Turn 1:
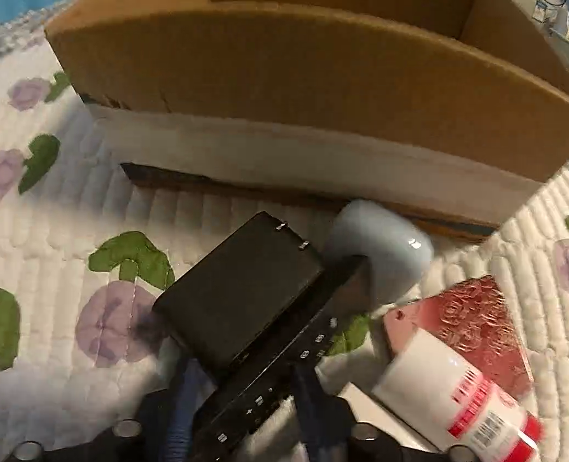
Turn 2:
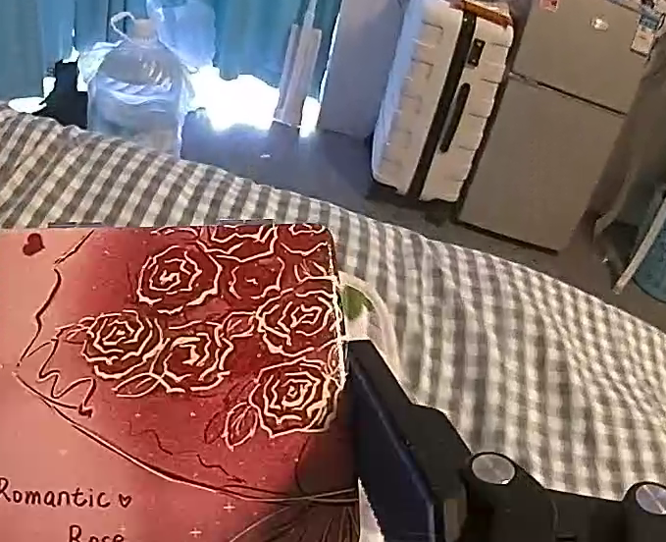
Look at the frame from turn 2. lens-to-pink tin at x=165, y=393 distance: 105 mm
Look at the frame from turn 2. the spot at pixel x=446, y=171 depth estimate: 1765 mm
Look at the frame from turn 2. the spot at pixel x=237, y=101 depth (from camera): 2165 mm
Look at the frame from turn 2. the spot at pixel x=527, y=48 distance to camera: 1534 mm
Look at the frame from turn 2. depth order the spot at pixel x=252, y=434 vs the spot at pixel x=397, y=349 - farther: the spot at pixel x=397, y=349
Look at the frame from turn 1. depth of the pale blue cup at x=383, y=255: 133 mm
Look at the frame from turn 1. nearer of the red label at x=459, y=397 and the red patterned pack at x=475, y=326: the red label
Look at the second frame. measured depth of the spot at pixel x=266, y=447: 107 mm
